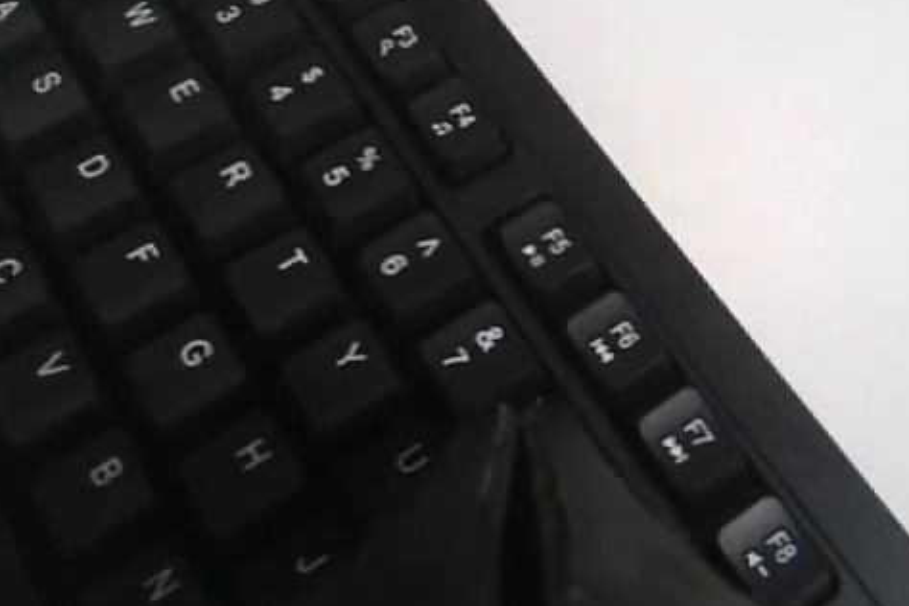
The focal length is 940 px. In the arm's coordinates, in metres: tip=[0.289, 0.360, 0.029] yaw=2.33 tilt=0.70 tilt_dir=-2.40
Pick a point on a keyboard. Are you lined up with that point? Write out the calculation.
Keyboard: at (181, 179)
Spot straight below the gripper: (511, 530)
Offset right in the image ≈ -0.055 m
Offset up in the image ≈ 0.056 m
Image right, in the arm's axes = (cos(yaw), sin(yaw)) = (cos(2.33), sin(2.33)) = (-0.688, 0.725)
Image up, in the arm's axes = (-sin(yaw), cos(yaw)) = (-0.725, -0.688)
Move = offset right · image right + offset up · image up = -0.055 · (-0.688, 0.725) + 0.056 · (-0.725, -0.688) = (-0.003, -0.078) m
New position = tip + move = (0.289, 0.360) + (-0.003, -0.078) = (0.286, 0.282) m
Length of the move = √((-0.003)² + (-0.078)²) = 0.078 m
Lined up (within 0.02 m)? 0.078 ≥ 0.02, so no
